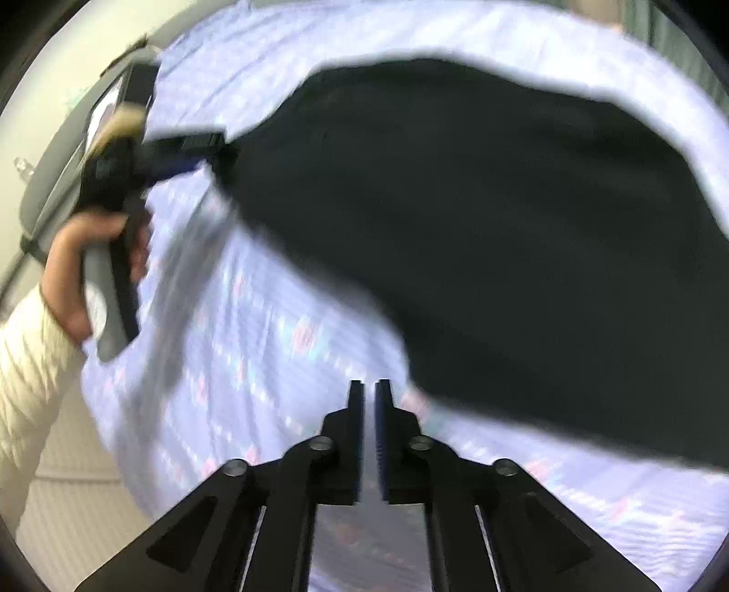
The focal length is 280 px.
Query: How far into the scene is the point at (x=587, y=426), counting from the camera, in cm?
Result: 10.6
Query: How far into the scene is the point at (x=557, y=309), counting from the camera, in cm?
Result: 12.5
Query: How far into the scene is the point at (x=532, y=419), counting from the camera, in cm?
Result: 11.9
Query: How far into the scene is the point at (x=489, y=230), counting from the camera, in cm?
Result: 14.3
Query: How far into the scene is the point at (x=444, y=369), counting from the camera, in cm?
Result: 14.0
